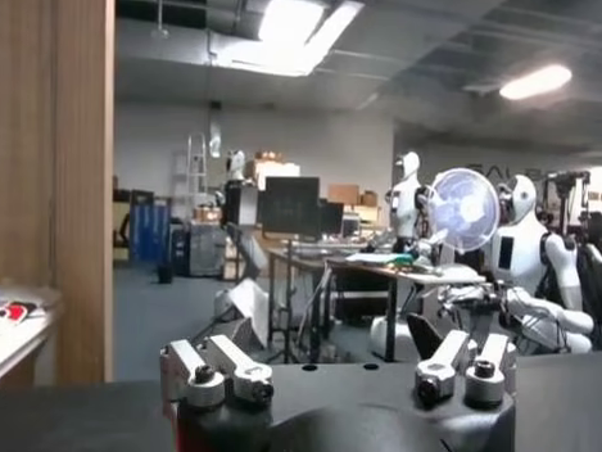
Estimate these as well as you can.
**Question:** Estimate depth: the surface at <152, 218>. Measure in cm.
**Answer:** ~703.7 cm

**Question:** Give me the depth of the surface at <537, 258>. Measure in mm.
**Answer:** ~1897 mm

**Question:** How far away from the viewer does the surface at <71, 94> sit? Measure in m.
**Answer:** ~1.118 m

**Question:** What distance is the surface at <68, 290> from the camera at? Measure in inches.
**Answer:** ~43.7 in

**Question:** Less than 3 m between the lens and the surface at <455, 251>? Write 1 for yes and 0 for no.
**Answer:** 1

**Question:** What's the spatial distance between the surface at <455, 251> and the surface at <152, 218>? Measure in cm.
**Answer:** ~605.8 cm

